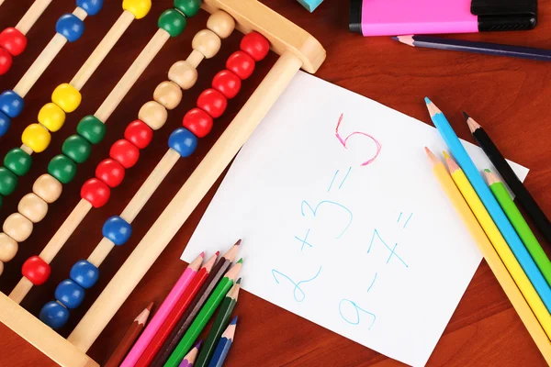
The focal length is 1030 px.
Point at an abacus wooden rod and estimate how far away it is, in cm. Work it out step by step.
Position in the image: (185, 202)
Opposite edges: (75, 345), (296, 56)
Size in pixels = √((296 - 75)² + (345 - 56)²) = 364 px
True size ≈ 17.5 cm
Depth = focal length × true size / size in pixels = 1030 × 17.5 / 364 = 49.5 cm
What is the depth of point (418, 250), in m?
0.51
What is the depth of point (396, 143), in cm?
51.5
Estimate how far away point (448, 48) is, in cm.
51.3
